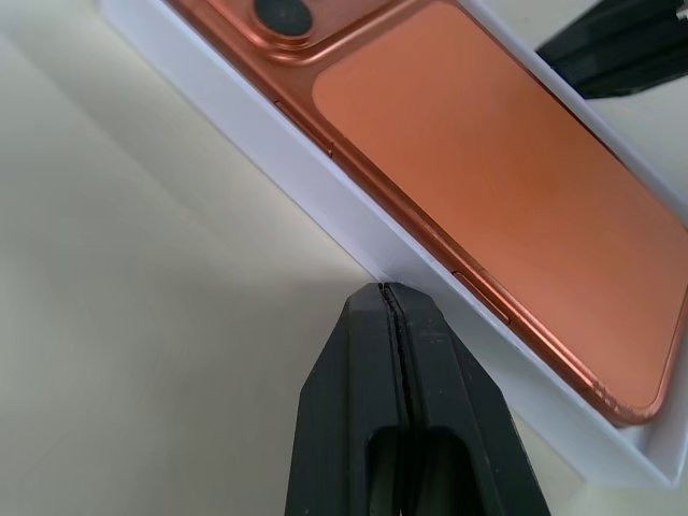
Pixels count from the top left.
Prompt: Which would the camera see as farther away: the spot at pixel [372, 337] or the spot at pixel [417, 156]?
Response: the spot at pixel [417, 156]

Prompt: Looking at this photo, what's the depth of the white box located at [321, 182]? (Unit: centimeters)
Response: approximately 9.1 cm

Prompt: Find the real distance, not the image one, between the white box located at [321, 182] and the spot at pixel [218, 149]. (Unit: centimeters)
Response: approximately 2.9 cm

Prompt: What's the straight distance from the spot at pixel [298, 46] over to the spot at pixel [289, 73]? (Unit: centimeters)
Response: approximately 1.0 cm

